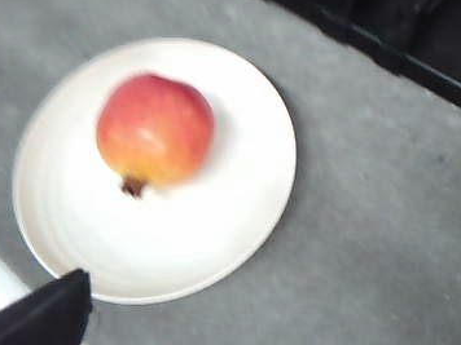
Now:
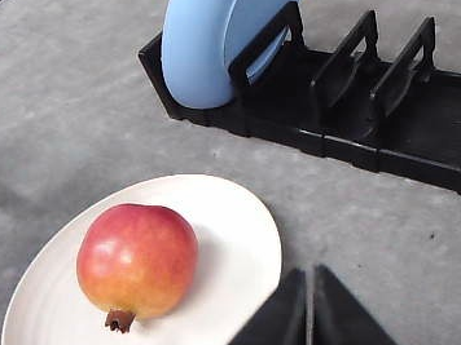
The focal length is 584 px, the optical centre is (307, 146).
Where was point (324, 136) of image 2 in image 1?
[352, 26]
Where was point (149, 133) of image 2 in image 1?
out of view
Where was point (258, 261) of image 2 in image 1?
[269, 153]
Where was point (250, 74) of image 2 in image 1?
out of view
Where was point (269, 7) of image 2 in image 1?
out of view
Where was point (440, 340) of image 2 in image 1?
[430, 263]
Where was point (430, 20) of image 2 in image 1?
out of view
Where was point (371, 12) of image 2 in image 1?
out of view
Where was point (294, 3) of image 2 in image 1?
out of view
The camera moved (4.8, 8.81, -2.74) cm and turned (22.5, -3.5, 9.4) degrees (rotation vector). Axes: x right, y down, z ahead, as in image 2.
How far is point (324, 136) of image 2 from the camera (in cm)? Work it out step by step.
Same point in image 1: (352, 26)
Lens distortion: small
With the camera's turn undone = (352, 26) rotated by (-22.5, 3.5, -9.4) degrees = (387, 249)
Disparity in y = 249 - 136 = 113 px
Pixels from centre = 249 - 146 = 103 px
Depth = (focal length * move down - pixels from centre * move ahead) / disparity = (584 * 8.81 - 103 * (-2.74)) / 113 = (5145.04 - (-282.22)) / 113 = 5427.26 / 113 = 48.0 cm
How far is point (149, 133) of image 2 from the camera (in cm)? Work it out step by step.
Same point in image 1: out of view, so can't triangulate
Depth by eye ~ 57.2 cm
